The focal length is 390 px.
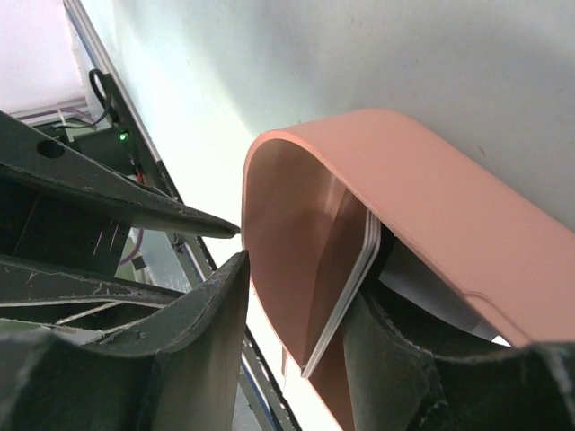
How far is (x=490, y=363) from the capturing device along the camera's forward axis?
0.130 ft

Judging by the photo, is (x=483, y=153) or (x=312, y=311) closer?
(x=483, y=153)

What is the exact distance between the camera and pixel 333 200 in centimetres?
15.7

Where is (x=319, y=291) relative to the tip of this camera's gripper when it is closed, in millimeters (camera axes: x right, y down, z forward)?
(11, 14, 9)

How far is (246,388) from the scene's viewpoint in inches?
17.43

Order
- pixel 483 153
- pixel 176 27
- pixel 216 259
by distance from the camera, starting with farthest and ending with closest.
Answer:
pixel 216 259, pixel 176 27, pixel 483 153

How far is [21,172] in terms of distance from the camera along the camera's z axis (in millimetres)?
152

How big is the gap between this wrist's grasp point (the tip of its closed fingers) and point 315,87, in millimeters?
70

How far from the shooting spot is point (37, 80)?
0.690 meters

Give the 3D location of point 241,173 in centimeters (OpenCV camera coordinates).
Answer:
(-3.0, -2.7, 25.3)

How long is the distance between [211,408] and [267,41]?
0.151 meters

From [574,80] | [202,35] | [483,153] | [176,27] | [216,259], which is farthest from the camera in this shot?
[216,259]

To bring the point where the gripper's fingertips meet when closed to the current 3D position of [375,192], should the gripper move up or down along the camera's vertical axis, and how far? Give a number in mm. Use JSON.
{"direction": "up", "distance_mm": 22}

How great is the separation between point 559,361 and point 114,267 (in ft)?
0.671

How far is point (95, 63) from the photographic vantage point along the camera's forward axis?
516 mm

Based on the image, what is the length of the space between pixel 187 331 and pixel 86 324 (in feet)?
0.448

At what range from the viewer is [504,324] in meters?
0.067

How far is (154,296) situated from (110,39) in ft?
1.287

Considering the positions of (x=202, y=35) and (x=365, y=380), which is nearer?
(x=365, y=380)

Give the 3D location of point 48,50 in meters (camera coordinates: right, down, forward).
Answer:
(-0.401, -0.278, 0.655)

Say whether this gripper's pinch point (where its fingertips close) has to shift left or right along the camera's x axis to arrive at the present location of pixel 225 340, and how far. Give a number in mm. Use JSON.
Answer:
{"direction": "left", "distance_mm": 17}

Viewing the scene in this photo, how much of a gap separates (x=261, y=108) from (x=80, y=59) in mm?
603

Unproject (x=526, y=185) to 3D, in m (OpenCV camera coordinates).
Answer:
(0.062, -0.008, 0.098)

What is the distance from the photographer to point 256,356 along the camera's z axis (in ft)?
1.221

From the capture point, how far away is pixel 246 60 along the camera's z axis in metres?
0.196

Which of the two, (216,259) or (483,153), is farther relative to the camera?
(216,259)

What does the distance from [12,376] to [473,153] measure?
111mm
